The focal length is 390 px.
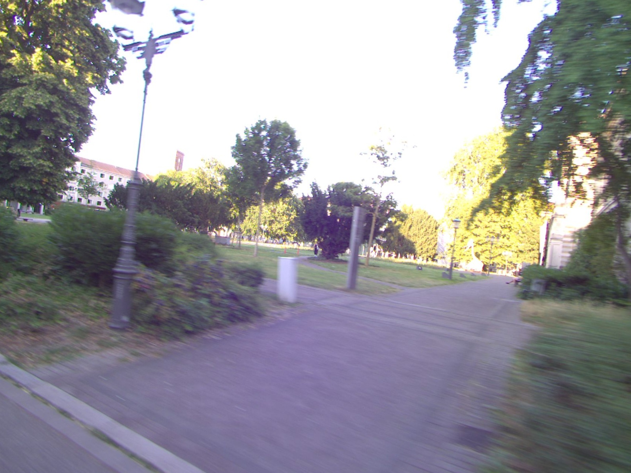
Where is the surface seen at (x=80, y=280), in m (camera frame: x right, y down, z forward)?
(-3.45, 0.62, 5.63)

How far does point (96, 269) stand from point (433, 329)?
555 cm

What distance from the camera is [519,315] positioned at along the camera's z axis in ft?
32.9

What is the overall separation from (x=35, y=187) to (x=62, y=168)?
2607mm

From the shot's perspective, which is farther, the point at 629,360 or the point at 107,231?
the point at 107,231

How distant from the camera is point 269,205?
21.5 metres

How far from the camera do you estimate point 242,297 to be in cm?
616

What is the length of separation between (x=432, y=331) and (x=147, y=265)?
4.83 m

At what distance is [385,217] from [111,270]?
2251cm

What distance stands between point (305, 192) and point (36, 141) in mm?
16837

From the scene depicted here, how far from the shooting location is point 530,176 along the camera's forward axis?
9.68m

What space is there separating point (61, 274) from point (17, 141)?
832 inches

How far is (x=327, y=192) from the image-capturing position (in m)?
30.4

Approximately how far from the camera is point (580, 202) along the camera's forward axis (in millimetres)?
10934

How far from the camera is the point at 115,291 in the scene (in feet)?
18.9

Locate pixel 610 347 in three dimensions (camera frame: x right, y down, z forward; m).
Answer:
(2.17, 0.79, 2.88)

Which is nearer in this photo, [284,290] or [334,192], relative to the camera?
[284,290]

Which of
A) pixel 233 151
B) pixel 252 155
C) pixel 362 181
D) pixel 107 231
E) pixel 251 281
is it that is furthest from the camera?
pixel 362 181

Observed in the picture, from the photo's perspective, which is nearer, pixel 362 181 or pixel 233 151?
pixel 233 151

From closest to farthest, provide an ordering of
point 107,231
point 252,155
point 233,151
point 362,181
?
point 107,231, point 252,155, point 233,151, point 362,181

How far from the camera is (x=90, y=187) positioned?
3179 centimetres

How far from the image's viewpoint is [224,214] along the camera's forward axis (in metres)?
34.0

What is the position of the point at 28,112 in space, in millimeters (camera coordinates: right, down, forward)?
(-16062, -6694, 21697)
